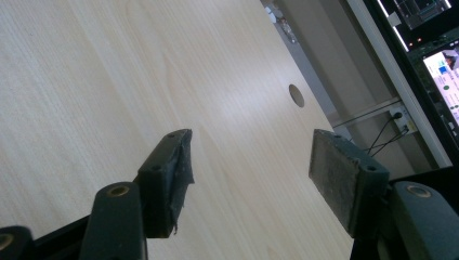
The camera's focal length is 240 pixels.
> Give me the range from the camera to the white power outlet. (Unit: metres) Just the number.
0.967
